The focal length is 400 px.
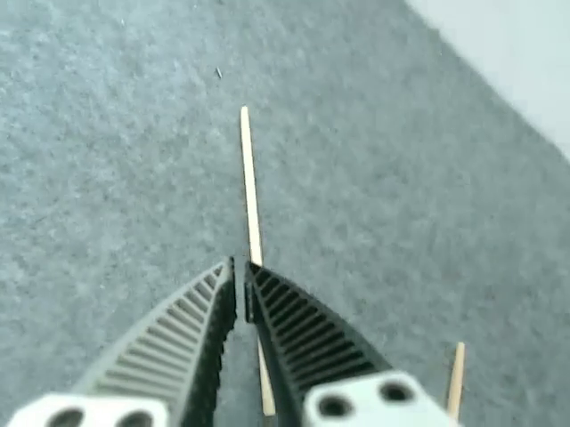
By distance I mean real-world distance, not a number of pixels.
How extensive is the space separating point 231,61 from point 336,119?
84 mm

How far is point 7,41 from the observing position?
234 millimetres

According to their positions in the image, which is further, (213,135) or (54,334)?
(213,135)

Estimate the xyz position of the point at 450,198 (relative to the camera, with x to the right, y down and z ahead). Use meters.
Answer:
(0.117, -0.012, 0.283)

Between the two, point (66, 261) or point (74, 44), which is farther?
point (74, 44)

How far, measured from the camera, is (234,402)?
18.2 cm

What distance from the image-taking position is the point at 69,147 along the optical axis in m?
0.217

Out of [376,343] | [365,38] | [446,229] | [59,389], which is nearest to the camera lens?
[59,389]

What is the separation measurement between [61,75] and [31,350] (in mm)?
155

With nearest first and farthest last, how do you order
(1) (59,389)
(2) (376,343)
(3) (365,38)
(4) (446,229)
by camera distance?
(1) (59,389), (2) (376,343), (4) (446,229), (3) (365,38)

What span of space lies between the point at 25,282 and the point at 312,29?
10.47 inches

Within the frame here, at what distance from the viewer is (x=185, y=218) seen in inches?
8.47

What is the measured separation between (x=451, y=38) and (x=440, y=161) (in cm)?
17.7

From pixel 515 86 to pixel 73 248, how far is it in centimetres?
39.3

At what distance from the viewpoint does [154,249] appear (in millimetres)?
203

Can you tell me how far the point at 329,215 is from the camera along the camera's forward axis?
242mm

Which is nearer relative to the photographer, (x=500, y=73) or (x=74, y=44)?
(x=74, y=44)

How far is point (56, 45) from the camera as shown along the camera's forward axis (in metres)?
0.244

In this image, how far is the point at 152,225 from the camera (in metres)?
0.209

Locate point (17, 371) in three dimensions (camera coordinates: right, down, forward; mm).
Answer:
(-108, 63, 163)

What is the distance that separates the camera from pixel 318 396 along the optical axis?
0.238 feet

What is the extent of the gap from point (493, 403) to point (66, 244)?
0.789ft

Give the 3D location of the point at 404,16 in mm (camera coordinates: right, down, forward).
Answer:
(109, -180, 364)
